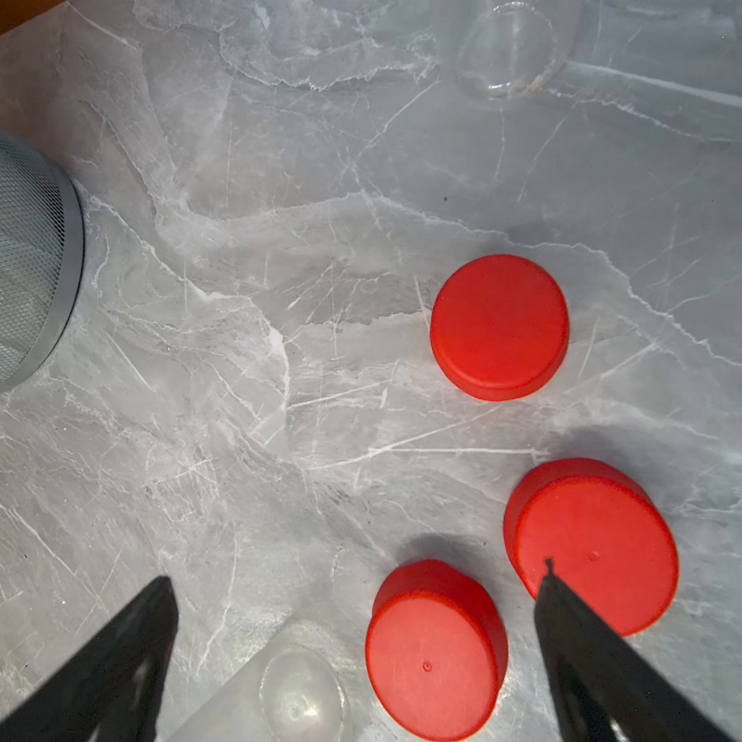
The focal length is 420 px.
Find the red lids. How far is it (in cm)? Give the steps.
Location: (499, 326)
Edges: (430, 328), (569, 328)
Size in pixels = 569 - 430 = 139 px
Actual size ≈ 6.6 cm
Distance from the camera = focal length × actual size / size in pixels = 420 × 6.6 / 139 = 19.9 cm
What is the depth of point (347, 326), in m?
0.264
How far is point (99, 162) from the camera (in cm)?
35.4
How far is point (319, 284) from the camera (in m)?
0.274
